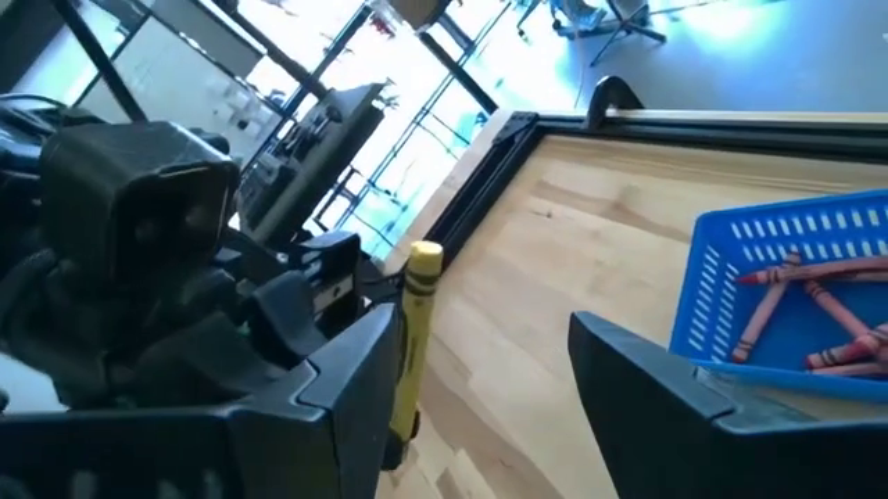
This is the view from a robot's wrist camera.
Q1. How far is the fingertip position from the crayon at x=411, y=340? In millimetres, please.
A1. 27 mm

